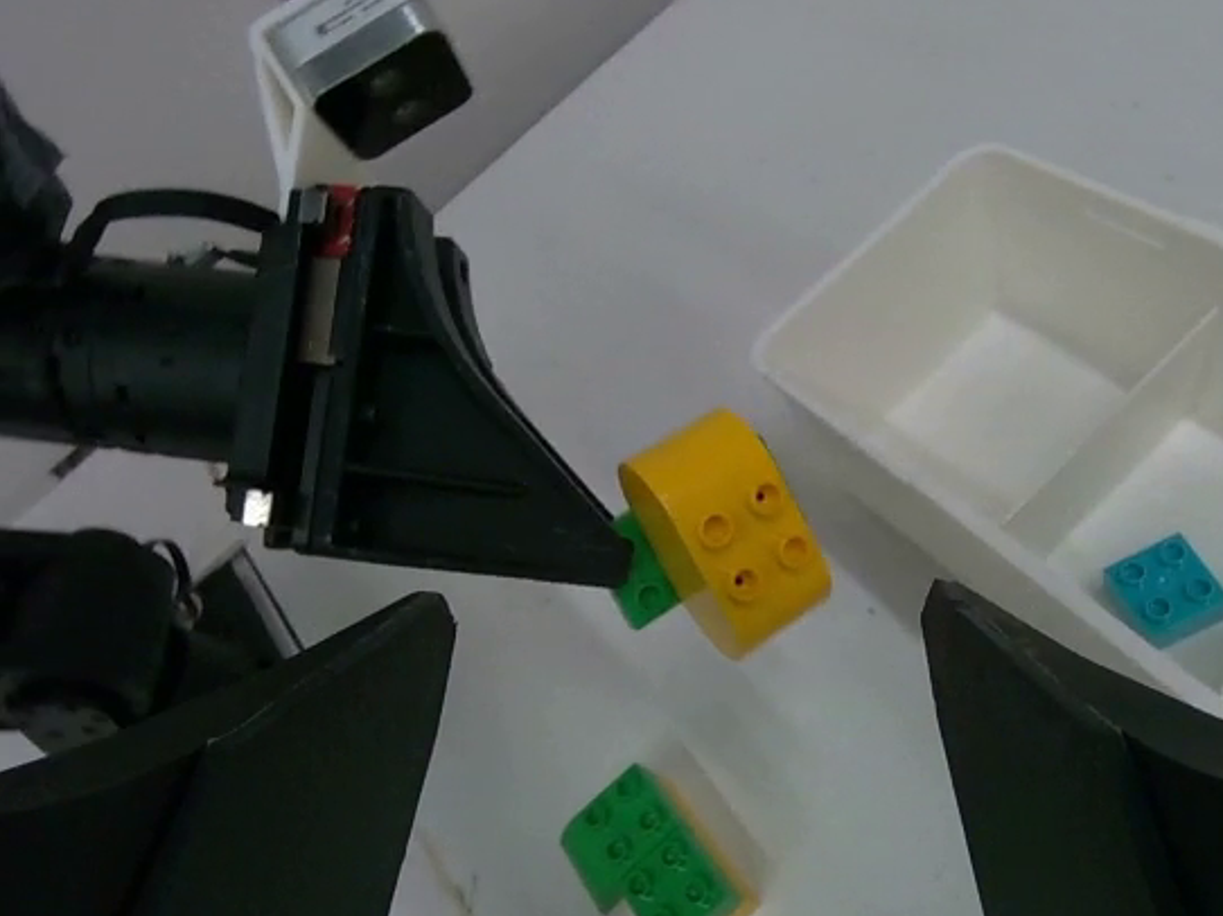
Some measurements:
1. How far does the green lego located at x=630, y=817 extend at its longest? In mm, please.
44 mm.
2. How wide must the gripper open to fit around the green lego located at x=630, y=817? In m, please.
0.028 m.
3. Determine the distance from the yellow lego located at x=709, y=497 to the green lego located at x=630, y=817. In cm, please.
17.1 cm.
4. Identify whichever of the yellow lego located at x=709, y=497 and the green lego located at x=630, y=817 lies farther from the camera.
The green lego.
